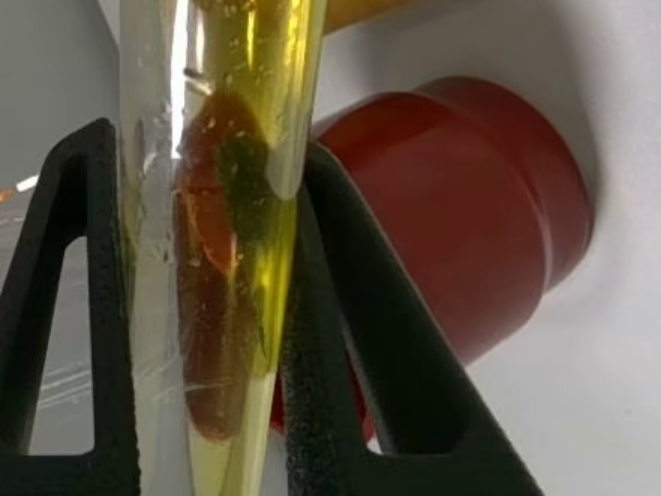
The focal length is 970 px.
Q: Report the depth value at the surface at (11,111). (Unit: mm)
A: 412 mm
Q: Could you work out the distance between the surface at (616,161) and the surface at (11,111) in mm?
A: 257 mm
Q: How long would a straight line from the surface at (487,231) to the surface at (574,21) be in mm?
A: 58 mm
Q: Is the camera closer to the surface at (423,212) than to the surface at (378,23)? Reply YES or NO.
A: YES
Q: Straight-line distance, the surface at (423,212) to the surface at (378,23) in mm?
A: 89 mm
